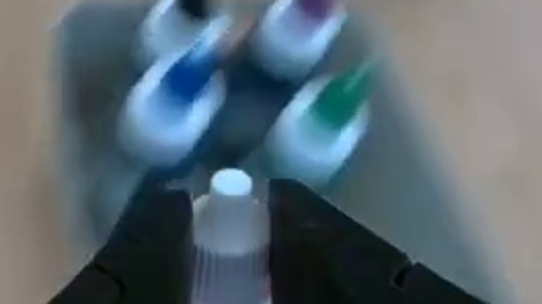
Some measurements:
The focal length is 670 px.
Prompt: At what distance from the camera does point (341, 276) appear (mm)?
Response: approximately 74 millimeters

Prompt: At what distance from the camera does point (76, 64) appear (mm)?
Response: approximately 244 millimeters

Prompt: At what distance from the camera does point (152, 81) appear (mm)?
Response: approximately 212 millimeters

Prompt: At what distance from the camera does point (122, 31) appear (mm)?
Response: approximately 249 millimeters

Prompt: At what distance from the camera does point (19, 263) appear (mm)?
Response: approximately 266 millimeters

Prompt: At what distance from the camera does point (243, 302) appear (mm)?
Response: approximately 104 millimeters

Prompt: Straight-line distance, point (19, 263) to point (356, 101) (mm)?
Response: approximately 150 millimeters

